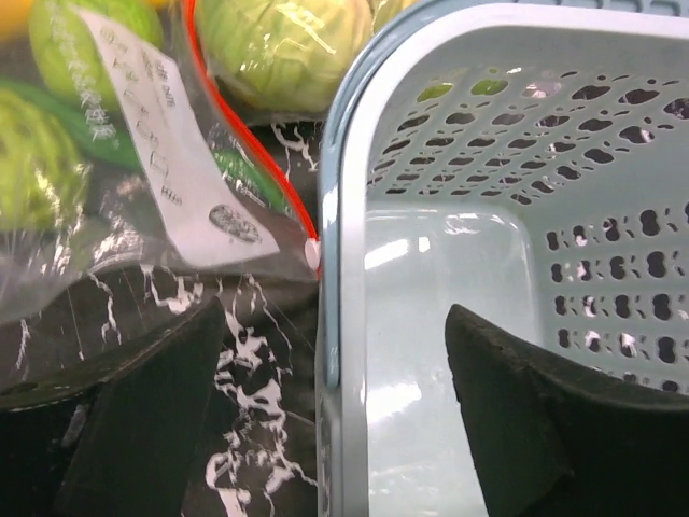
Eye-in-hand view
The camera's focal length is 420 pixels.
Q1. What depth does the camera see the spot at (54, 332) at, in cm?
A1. 25.2 cm

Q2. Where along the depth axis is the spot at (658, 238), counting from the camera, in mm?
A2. 218 mm

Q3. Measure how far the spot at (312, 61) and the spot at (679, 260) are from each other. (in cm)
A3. 21.1 cm

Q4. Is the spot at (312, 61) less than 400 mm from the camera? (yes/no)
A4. Yes

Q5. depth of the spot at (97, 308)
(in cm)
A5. 25.8 cm

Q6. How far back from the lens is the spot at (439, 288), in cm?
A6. 29.7 cm

